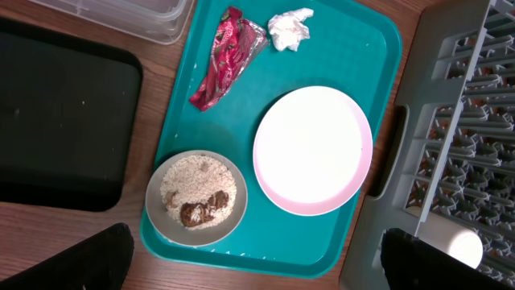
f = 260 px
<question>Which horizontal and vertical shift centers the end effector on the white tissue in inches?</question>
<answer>right 1.5 and up 2.2</answer>
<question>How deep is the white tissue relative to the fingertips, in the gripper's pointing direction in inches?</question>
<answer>11.7</answer>
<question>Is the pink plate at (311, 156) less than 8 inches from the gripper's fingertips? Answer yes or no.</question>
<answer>no</answer>
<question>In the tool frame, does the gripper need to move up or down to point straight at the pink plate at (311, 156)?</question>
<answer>down</answer>
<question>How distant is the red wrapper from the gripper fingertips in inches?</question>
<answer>11.3</answer>
